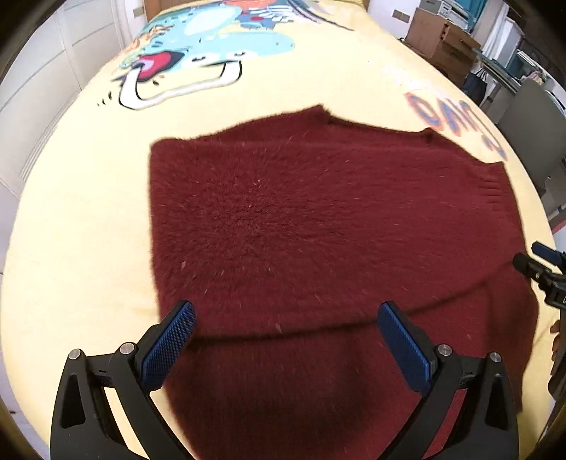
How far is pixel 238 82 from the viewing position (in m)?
0.27

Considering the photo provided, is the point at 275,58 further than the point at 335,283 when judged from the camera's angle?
Yes

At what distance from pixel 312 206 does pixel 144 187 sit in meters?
0.17

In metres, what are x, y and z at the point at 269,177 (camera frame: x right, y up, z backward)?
(-0.013, 0.050, -0.180)

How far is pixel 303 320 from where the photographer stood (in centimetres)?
14.4

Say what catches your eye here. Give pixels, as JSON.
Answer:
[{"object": "yellow blanket", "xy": [78, 219]}, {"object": "fuzzy dark red sweater", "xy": [301, 219]}]

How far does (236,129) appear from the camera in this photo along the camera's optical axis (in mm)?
201

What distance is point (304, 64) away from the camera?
0.31 meters

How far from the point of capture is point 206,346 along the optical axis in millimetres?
129

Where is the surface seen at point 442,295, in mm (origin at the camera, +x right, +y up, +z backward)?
(144, -54, -157)

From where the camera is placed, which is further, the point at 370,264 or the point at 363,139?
the point at 363,139

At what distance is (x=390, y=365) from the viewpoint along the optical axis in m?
0.14

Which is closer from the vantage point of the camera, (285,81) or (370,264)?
(370,264)

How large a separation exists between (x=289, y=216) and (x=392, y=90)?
1.137 feet

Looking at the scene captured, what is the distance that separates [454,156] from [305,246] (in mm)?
246

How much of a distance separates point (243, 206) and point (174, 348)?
0.12 metres

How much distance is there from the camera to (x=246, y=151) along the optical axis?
0.19 m

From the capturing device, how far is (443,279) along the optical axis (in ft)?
0.53
